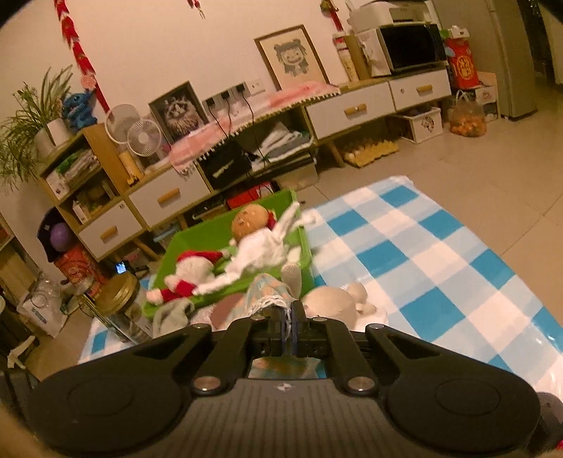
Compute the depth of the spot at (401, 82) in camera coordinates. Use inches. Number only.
41.4
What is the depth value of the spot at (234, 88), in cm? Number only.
116.0
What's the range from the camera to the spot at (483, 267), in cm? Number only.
24.5
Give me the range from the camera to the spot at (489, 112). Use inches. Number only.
44.0
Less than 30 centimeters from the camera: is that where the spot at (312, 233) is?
No.
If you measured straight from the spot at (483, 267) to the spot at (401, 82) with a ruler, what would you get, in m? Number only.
1.227
